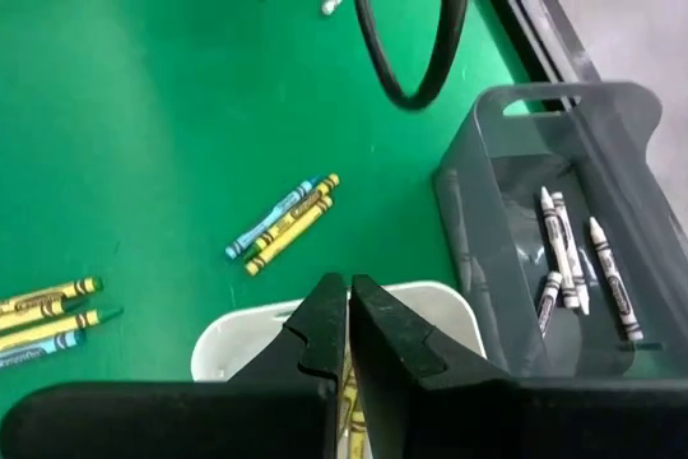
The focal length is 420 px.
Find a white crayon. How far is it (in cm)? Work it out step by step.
Location: (599, 236)
Opposite edges: (591, 217), (636, 339)
Apparent span = √((636 - 591)² + (339 - 217)²) = 130 px
Actual span ≈ 9.1 cm
Distance = focal length × actual span / apparent span = 420 × 9.1 / 130 = 29.4 cm
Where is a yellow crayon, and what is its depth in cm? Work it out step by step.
Location: (259, 262)
Opposite edges: (248, 271), (330, 198)
Apparent span = √((330 - 248)² + (271 - 198)²) = 110 px
Actual span ≈ 7.7 cm
Distance = focal length × actual span / apparent span = 420 × 7.7 / 110 = 29.4 cm
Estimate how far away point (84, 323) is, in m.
0.25
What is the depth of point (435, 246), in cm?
30.2
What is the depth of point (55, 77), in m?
0.31
